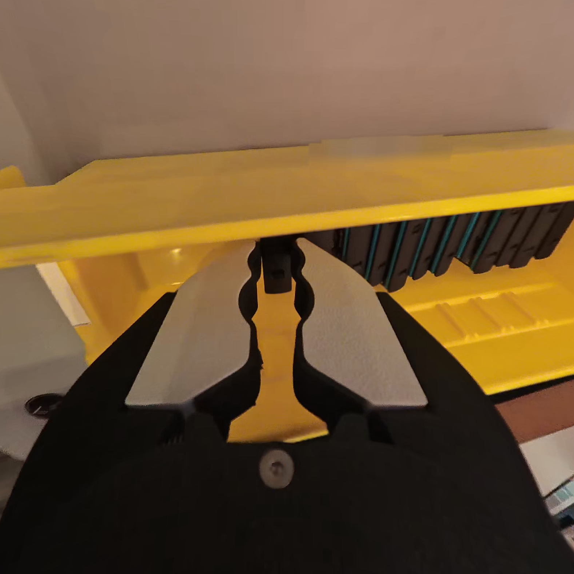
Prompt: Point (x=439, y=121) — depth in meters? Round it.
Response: 0.16

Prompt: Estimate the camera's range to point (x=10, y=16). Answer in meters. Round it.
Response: 0.09

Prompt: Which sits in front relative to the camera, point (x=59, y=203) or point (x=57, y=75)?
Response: point (x=59, y=203)

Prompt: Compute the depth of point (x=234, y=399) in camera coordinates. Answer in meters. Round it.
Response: 0.07

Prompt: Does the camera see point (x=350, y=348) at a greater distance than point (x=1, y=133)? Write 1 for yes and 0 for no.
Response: 0

